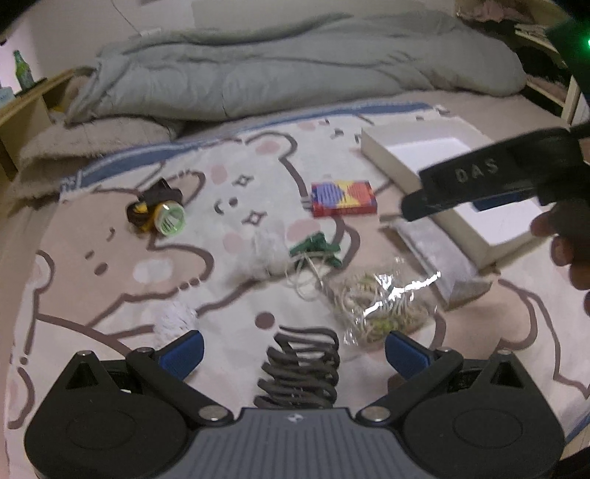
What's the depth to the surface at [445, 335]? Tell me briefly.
The surface at [445, 335] sits 24.7 centimetres from the camera.
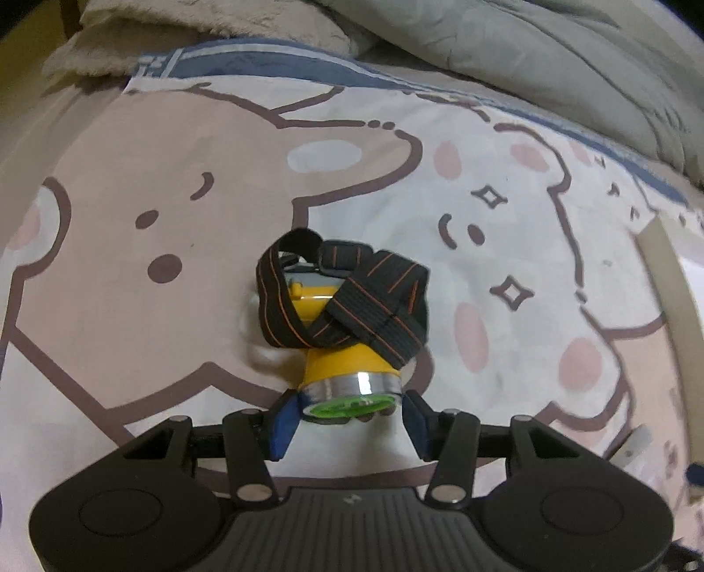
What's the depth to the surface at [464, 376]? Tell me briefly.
The surface at [464, 376] sits 19.6 centimetres from the camera.
